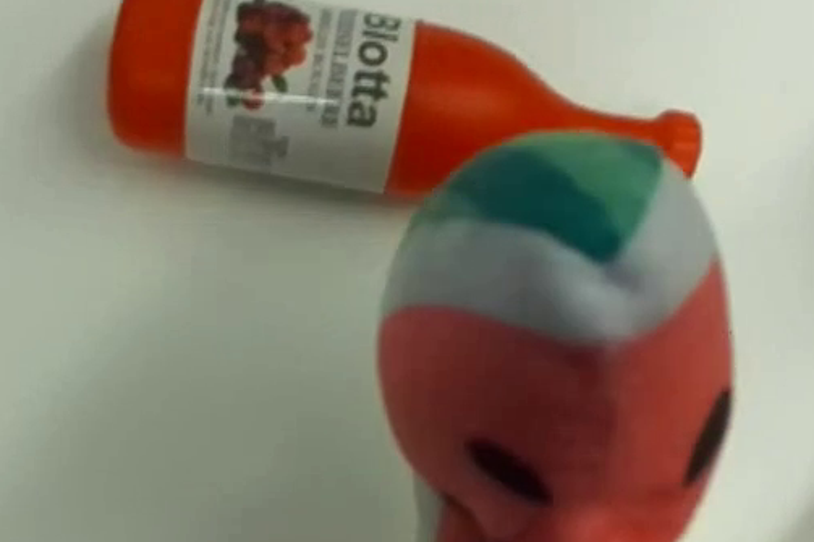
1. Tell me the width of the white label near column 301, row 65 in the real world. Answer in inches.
around 1.5 in
